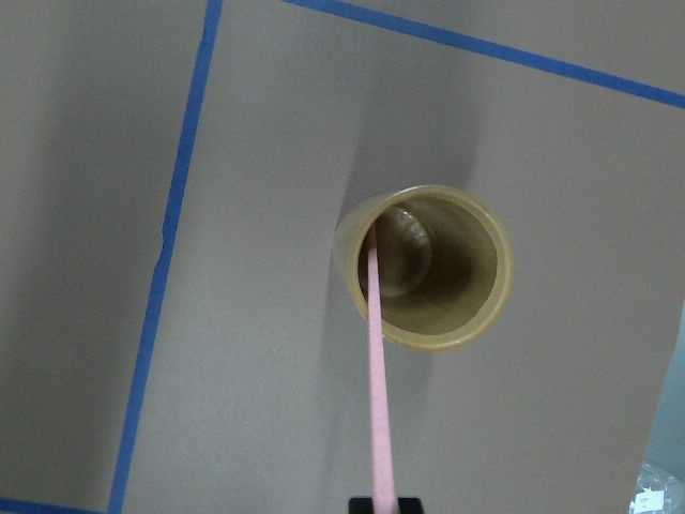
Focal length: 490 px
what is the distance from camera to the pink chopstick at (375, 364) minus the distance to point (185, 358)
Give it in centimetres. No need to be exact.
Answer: -16 centimeters
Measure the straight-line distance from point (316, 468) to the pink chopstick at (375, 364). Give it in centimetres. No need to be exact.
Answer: 21 centimeters
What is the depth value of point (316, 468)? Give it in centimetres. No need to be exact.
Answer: 38 centimeters
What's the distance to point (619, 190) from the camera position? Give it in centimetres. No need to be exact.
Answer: 38 centimeters
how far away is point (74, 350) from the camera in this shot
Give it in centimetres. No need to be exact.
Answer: 35 centimeters
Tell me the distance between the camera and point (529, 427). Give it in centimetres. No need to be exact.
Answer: 39 centimeters
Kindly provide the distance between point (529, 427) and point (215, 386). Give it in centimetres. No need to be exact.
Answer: 24 centimeters
